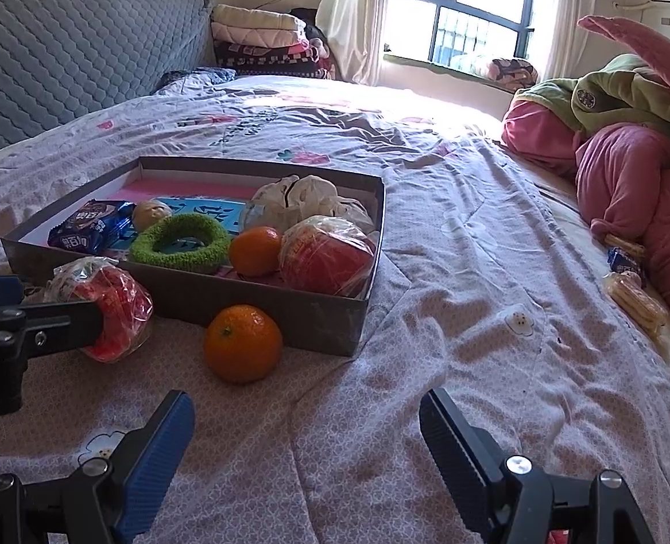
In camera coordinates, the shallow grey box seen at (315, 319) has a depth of 7.3 inches.
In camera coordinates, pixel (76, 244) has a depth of 9.3 inches.
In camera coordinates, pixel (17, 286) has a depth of 5.2 inches.
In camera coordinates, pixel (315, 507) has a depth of 4.7 inches.
